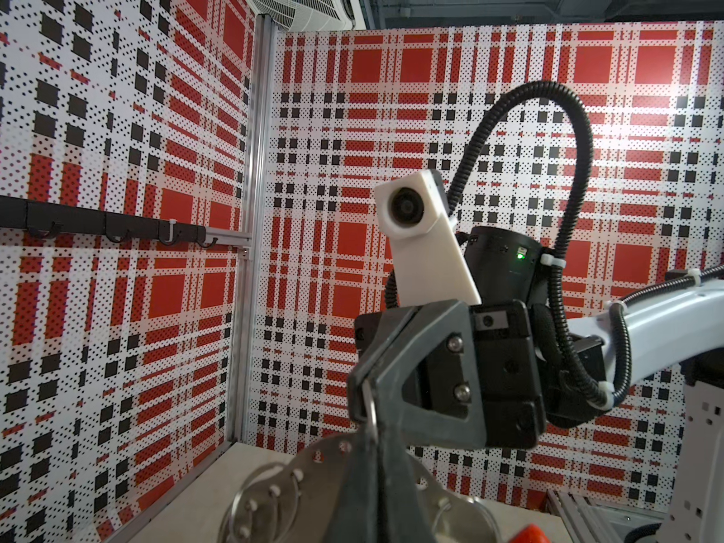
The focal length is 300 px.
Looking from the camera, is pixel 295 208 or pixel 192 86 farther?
pixel 295 208

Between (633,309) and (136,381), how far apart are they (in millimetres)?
704

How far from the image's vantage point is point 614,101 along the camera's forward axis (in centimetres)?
59.2

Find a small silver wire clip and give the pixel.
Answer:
(369, 403)

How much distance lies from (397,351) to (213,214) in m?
0.640

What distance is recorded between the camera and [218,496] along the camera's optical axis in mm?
578

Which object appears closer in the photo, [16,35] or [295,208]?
[16,35]

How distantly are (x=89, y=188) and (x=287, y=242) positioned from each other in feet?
1.253

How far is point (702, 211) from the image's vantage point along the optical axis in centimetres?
56.6

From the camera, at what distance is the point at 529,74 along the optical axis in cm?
62.4

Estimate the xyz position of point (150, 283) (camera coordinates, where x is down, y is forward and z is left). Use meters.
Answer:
(0.019, 0.540, 0.358)

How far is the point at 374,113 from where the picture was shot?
700mm

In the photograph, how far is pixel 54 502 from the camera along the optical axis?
0.454 meters

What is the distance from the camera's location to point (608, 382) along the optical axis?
232 mm

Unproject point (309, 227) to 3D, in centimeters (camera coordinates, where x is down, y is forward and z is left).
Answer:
(-10.0, 74.6, 12.5)

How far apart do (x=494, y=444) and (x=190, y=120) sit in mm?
656

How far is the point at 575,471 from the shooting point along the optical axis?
63.0 cm

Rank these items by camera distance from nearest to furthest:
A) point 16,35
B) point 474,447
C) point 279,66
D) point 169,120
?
1. point 474,447
2. point 16,35
3. point 169,120
4. point 279,66
